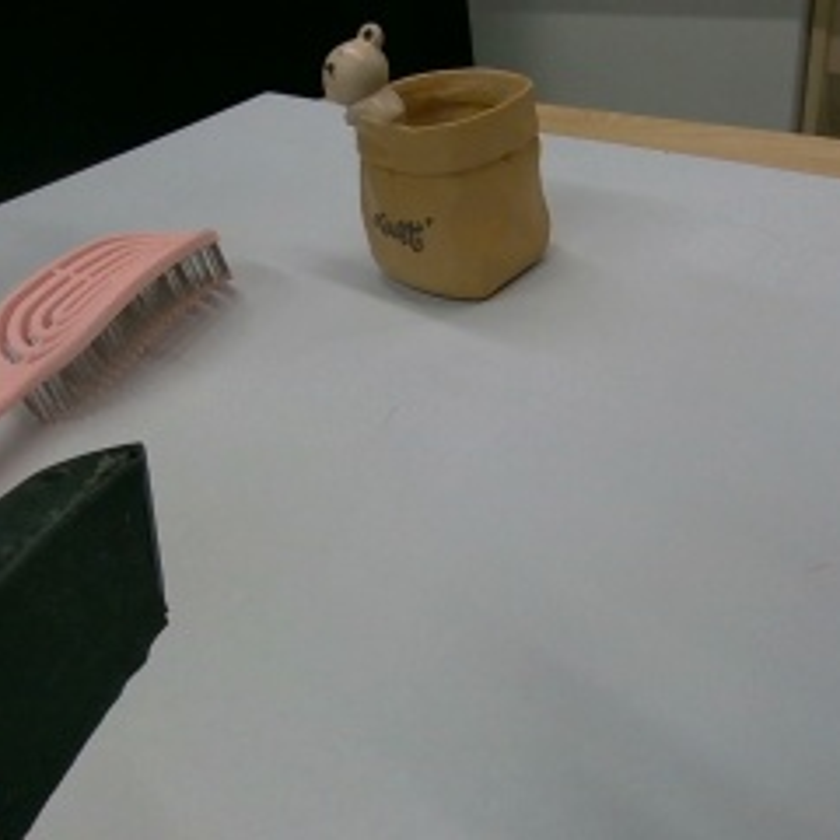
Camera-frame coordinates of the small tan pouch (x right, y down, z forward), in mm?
[-1, -93, 293]
